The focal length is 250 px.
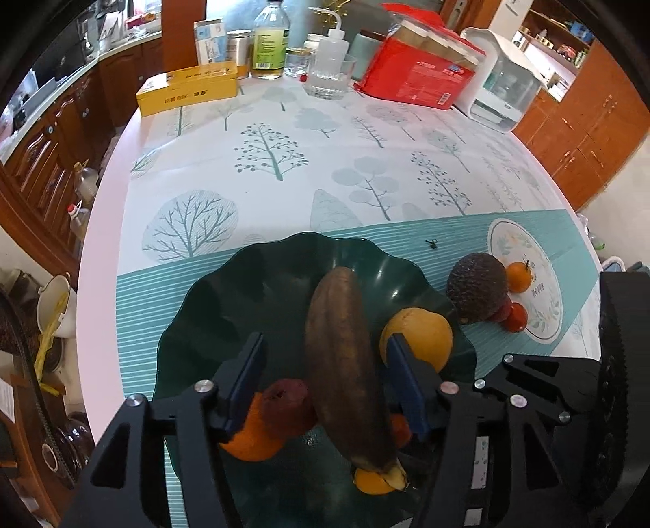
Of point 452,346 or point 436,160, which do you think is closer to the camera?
point 452,346

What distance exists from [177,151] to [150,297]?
195mm

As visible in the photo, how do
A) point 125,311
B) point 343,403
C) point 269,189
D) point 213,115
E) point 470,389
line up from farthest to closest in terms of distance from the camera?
1. point 213,115
2. point 269,189
3. point 125,311
4. point 470,389
5. point 343,403

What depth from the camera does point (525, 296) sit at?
0.26 m

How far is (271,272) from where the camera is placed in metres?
0.18

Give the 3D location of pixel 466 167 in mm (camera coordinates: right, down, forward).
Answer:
(254, -190, 360)

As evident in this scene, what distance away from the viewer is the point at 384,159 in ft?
1.01

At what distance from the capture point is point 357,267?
0.20 meters

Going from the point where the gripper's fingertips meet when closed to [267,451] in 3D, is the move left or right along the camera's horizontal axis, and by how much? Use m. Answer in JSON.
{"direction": "left", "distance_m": 0.031}

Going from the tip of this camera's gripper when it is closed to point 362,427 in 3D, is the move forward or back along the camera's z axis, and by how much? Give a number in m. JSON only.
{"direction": "back", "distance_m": 0.039}

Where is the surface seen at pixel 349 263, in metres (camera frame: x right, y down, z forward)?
(0.020, -0.010, 0.200)

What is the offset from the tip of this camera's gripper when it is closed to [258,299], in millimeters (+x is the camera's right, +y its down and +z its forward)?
(-47, -17, 47)

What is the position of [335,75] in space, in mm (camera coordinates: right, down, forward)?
(22, -370, 353)

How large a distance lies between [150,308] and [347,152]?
0.28 metres

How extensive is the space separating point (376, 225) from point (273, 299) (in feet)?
0.43

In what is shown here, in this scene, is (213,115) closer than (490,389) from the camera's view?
No

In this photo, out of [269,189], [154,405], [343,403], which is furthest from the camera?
[269,189]

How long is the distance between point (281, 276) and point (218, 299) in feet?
0.16

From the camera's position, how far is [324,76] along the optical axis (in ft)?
1.14

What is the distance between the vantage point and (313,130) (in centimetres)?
30.8

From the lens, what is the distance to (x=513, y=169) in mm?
433

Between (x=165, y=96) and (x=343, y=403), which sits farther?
(x=165, y=96)

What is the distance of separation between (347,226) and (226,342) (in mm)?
153

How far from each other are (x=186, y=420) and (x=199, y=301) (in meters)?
0.11

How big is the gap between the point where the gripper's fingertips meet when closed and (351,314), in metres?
0.03

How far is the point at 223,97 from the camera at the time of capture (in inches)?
12.65

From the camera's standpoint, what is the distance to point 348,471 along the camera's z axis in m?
0.14
